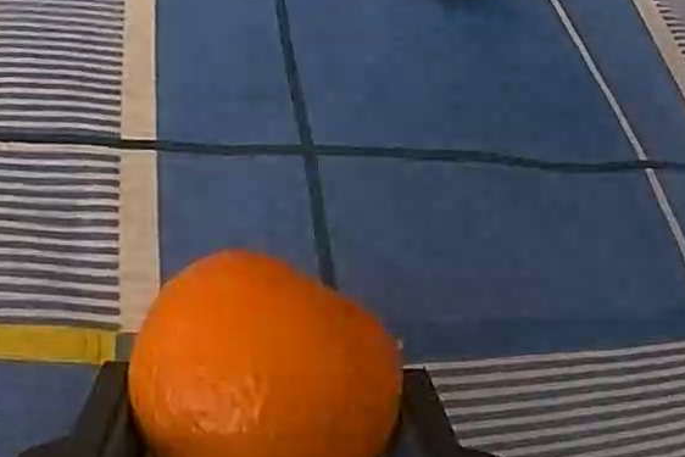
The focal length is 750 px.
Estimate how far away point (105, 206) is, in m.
0.147
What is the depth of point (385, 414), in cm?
10.5
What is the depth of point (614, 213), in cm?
17.3
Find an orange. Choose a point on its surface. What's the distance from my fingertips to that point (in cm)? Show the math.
Where the fingertips would meet: at (259, 385), depth ≈ 13.1 cm
Orange: at (263, 378), depth ≈ 9.9 cm
Forward = object depth - fingertip depth = 9.9 - 13.1 = -3.2 cm
Right of the fingertips ≈ 0.1 cm
Down from the fingertips ≈ -0.9 cm
Straight-line distance = √(forward² + right² + down²) = √((-3.2)² + 0.1² + (-0.9)²) = 3.3 cm
